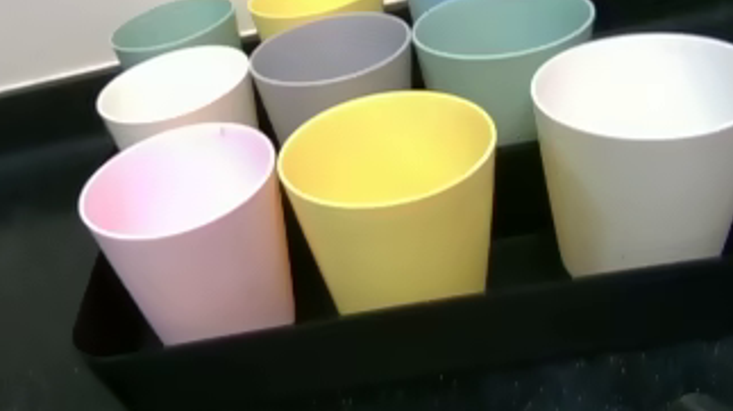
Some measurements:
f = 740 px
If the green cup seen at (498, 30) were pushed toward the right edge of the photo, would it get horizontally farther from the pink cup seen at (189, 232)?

yes

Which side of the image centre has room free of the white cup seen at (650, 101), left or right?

left

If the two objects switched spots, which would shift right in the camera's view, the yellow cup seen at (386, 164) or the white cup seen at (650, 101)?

the yellow cup

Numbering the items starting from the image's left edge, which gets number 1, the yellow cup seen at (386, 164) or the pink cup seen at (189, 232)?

the pink cup

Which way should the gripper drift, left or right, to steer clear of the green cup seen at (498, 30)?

left

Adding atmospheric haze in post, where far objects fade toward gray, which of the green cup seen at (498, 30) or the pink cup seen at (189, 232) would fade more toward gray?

the green cup

